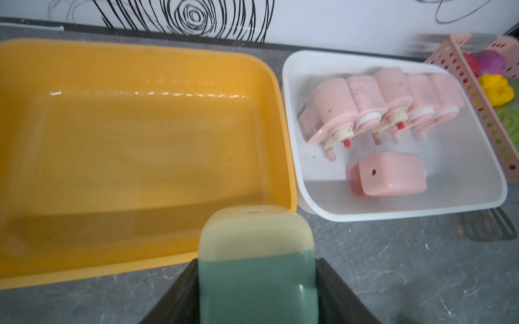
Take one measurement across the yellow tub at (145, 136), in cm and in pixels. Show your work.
Physical span ~ 24.9 cm
Edge pixels: (148, 46), (148, 267)
Span in pixels = 267 - 46 = 221 px
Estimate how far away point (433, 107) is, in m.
0.298
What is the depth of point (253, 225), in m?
0.082
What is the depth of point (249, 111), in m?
0.314
